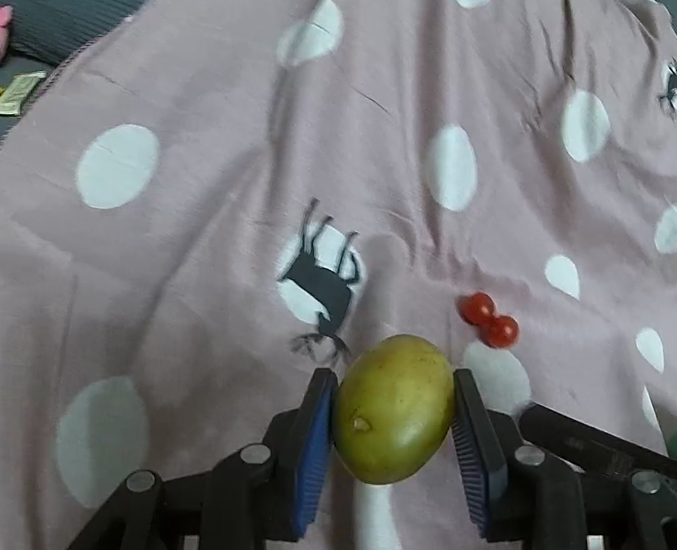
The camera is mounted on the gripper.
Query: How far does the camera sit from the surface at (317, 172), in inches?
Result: approximately 11in
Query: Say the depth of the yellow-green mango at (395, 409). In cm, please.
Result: approximately 9cm
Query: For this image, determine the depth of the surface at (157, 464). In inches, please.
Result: approximately 6in
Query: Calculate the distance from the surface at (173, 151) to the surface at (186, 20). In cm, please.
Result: approximately 13cm
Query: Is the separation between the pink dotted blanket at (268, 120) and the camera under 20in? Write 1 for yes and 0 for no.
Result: 1
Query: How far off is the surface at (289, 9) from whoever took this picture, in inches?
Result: approximately 11in
